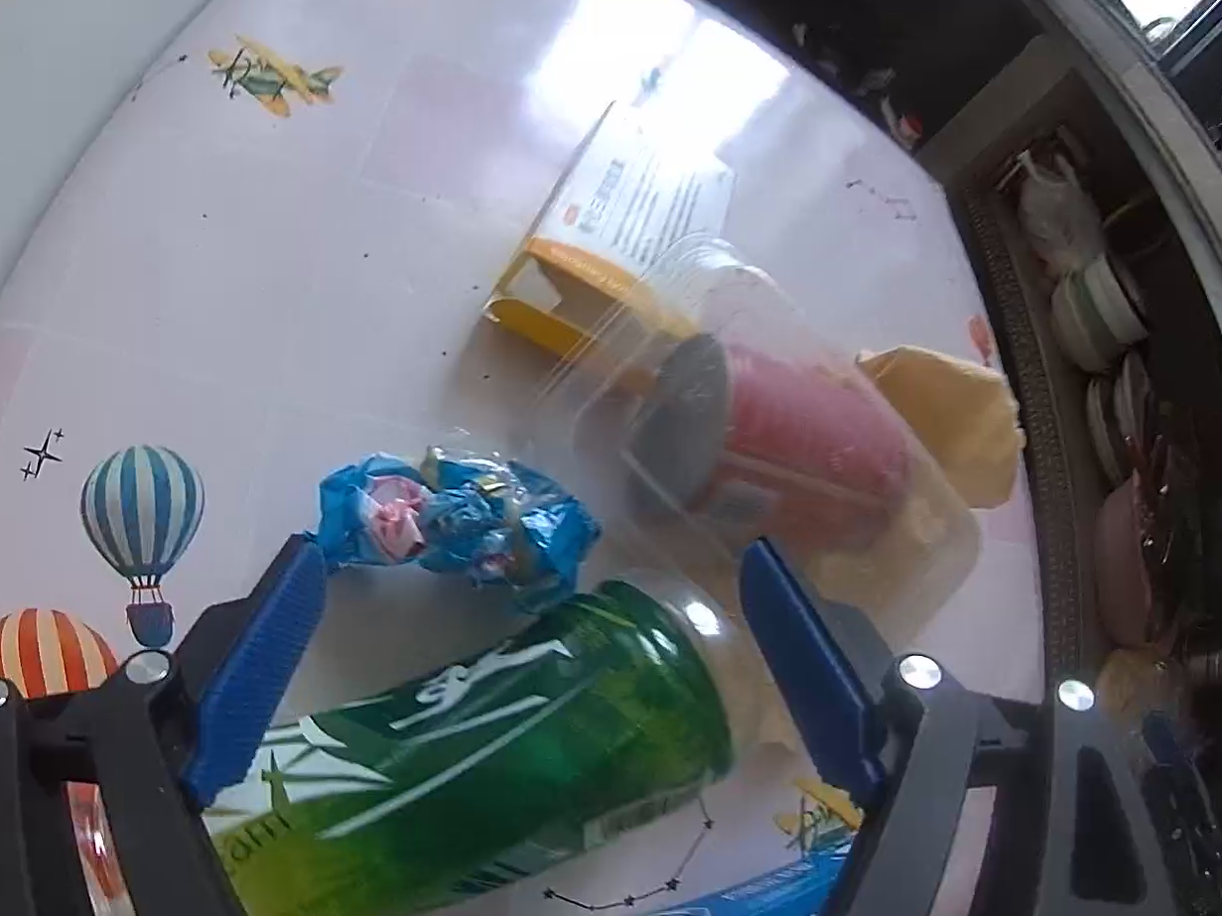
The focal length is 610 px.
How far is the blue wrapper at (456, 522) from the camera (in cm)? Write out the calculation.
Real size ≈ 7.7 cm
Edges: (320, 494), (589, 550)
Size in pixels = √((589 − 320)² + (550 − 494)²) = 275 px
Distance from the camera = focal length × real size / size in pixels = 610 × 7.7 / 275 = 17.1 cm
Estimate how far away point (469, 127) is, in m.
0.272
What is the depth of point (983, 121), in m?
0.795
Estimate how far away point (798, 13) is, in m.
1.035
